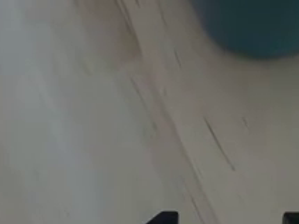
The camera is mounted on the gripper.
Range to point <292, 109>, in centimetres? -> It's 19.8 cm away.
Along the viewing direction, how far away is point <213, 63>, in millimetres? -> Close to 211 mm.
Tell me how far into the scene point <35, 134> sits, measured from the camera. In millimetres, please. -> 204 mm from the camera.
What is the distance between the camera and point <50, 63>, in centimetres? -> About 21.8 cm.
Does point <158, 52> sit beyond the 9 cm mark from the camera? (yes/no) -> yes
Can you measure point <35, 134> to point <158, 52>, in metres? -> Estimated: 0.067 m.
